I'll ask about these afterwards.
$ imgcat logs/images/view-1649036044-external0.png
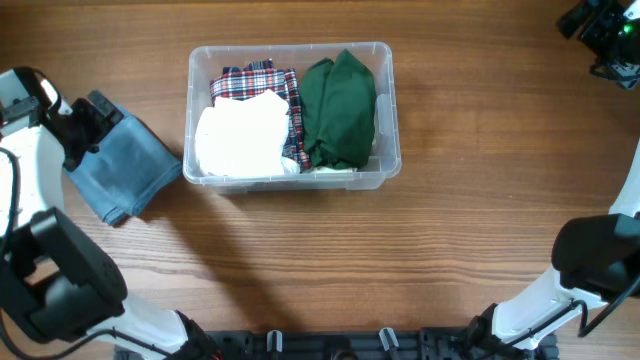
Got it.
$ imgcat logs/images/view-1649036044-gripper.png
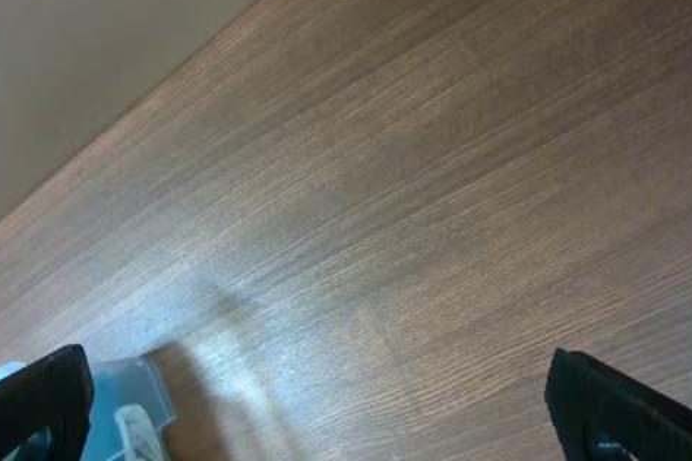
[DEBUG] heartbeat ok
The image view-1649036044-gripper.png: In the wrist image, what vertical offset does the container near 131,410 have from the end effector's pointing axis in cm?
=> Roughly 24.8cm down.
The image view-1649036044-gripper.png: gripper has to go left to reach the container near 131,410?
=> yes
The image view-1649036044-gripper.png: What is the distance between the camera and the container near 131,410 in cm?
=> Close to 38.4cm.
